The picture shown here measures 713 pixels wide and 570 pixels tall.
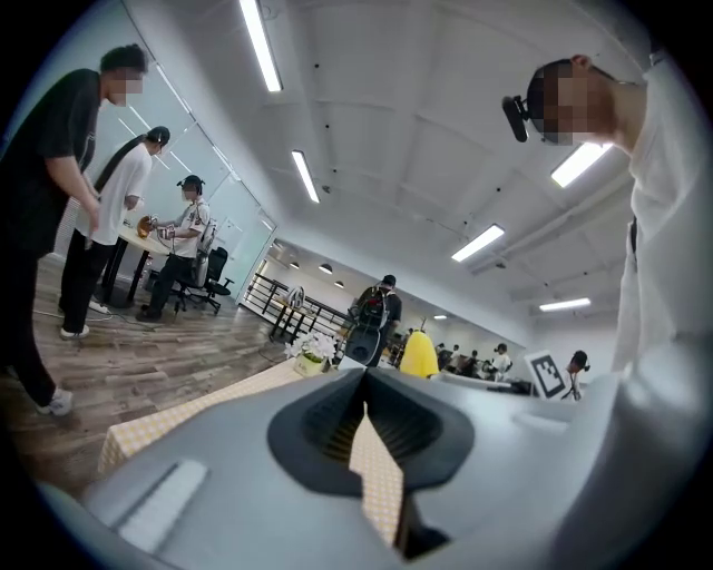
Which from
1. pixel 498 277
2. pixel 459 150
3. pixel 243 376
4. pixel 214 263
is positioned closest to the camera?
pixel 243 376

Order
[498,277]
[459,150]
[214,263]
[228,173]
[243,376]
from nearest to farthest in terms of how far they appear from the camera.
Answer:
[243,376], [459,150], [228,173], [214,263], [498,277]

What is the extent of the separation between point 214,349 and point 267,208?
10.670 ft

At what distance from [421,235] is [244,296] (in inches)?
198.34

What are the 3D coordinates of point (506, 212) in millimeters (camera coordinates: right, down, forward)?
(2579, -1269, 2270)

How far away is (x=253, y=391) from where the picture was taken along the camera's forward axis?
0.389m

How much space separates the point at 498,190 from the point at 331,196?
3.627m

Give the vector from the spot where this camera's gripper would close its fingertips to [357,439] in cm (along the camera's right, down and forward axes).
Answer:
(-1.6, 40.0, 27.6)

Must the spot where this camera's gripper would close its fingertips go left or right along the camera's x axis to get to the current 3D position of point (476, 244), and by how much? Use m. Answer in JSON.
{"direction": "right", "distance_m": 1.793}

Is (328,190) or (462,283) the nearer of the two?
(328,190)

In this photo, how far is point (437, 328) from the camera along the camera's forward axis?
4601mm

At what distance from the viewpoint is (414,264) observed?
409.4cm

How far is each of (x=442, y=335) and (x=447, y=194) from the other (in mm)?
3792

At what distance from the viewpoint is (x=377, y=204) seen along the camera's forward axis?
3822 millimetres

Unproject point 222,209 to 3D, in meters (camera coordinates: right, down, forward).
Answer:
(-2.476, -1.337, 2.384)

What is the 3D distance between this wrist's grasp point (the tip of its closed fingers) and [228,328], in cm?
300.6

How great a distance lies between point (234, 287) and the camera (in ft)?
11.452

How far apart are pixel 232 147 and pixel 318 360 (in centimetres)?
345.4

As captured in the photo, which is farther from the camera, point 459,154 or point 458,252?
point 458,252

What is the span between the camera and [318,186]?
356.3cm

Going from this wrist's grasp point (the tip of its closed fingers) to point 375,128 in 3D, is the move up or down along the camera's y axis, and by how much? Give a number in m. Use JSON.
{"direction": "up", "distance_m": 2.469}

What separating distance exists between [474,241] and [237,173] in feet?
13.652

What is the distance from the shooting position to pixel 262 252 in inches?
155.06

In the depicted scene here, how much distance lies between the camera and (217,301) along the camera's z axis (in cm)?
303.6

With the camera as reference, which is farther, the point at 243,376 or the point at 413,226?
the point at 413,226

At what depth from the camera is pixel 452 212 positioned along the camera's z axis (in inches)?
117.72

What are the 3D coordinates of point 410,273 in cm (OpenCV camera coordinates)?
(125.8, -26.3, 406.4)
